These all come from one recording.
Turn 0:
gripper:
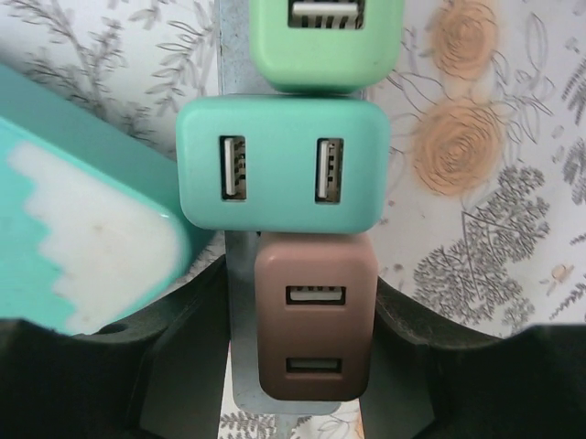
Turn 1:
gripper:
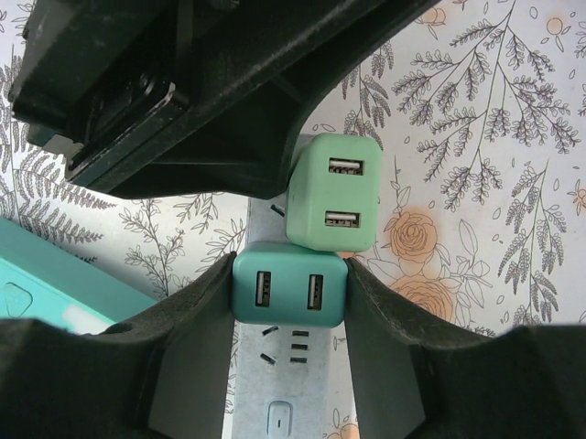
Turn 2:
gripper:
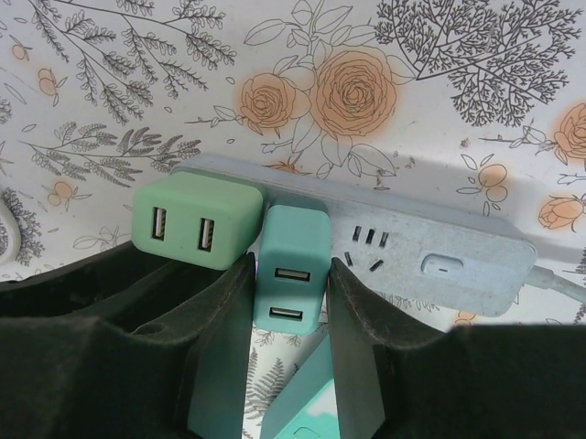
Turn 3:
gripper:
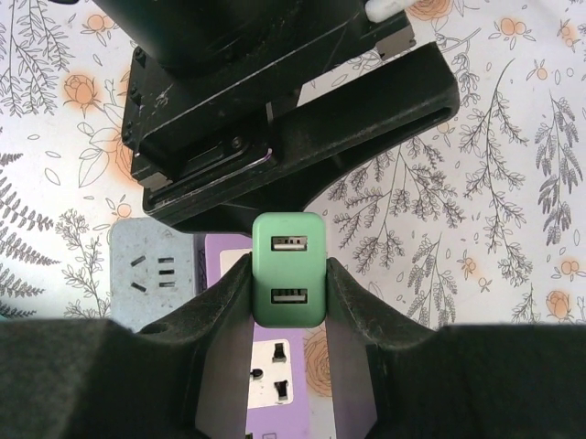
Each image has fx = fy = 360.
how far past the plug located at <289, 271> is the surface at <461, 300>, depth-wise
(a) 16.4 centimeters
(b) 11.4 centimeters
(b)
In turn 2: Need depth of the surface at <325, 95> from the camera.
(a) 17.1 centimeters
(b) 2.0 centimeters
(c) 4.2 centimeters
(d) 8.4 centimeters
(a)
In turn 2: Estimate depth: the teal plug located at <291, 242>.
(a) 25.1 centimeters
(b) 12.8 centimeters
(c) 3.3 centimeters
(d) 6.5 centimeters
(b)
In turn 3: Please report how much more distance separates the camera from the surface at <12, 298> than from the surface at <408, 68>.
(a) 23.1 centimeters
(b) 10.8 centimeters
(b)
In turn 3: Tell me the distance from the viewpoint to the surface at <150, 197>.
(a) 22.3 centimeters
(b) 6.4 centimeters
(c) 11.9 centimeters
(c)
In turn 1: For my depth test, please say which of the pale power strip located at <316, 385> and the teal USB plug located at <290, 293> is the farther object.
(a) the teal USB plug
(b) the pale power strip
(b)
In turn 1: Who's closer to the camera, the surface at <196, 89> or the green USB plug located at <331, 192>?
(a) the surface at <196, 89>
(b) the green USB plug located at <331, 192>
(a)
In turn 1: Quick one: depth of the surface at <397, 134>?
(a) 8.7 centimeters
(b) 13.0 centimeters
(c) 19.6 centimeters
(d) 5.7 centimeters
(c)
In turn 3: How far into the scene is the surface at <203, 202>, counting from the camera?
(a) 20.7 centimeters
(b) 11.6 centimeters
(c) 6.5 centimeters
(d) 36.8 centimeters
(b)
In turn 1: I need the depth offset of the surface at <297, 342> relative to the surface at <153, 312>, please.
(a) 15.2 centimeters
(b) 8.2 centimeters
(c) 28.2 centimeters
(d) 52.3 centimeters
(b)
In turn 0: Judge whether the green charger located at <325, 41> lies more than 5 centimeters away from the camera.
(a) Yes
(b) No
(a)
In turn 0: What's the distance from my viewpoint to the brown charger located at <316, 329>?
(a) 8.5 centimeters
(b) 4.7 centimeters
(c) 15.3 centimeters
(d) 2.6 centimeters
(a)
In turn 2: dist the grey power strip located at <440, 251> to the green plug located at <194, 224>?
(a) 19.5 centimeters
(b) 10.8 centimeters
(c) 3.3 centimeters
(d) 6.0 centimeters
(b)
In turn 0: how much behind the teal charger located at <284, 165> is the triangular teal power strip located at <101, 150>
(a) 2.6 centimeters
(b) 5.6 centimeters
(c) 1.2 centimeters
(a)
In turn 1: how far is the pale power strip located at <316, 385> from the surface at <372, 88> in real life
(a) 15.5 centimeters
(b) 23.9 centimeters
(a)
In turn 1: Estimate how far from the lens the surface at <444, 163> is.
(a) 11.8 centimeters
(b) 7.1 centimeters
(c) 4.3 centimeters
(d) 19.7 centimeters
(d)
